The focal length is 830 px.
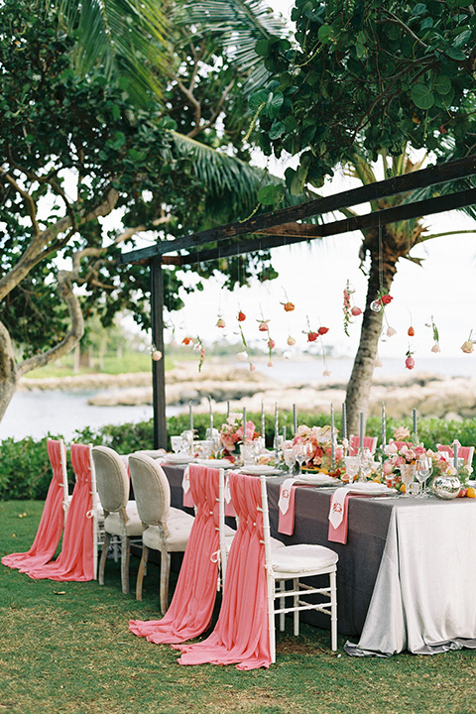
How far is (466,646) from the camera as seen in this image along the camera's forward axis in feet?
14.1

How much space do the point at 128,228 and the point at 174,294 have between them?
1165 mm

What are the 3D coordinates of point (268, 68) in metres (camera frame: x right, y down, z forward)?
(0.13, -1.27, 3.66)

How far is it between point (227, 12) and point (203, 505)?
274 inches

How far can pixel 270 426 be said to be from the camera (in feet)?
37.0

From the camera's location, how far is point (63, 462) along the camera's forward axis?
258 inches

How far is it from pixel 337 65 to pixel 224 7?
259 inches

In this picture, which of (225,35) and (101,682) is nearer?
(101,682)

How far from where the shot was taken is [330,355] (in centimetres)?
1703

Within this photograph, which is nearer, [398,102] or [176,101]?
[398,102]

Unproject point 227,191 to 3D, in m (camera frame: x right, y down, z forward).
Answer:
(-0.13, -2.04, 10.25)

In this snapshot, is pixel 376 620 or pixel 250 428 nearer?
pixel 376 620

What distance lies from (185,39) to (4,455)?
217 inches

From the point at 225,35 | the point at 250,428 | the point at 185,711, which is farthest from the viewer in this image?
the point at 225,35

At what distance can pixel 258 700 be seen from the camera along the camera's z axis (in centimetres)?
363

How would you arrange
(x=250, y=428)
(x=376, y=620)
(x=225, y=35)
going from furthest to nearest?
(x=225, y=35) > (x=250, y=428) > (x=376, y=620)

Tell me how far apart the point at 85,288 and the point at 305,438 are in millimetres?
5516

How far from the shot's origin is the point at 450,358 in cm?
1623

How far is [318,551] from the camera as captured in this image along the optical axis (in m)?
4.50

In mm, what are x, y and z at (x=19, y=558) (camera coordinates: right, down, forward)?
(-1751, 1616, 6637)

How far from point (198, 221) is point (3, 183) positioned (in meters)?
2.35

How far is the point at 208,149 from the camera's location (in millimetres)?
9938

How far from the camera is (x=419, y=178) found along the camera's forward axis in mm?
4602
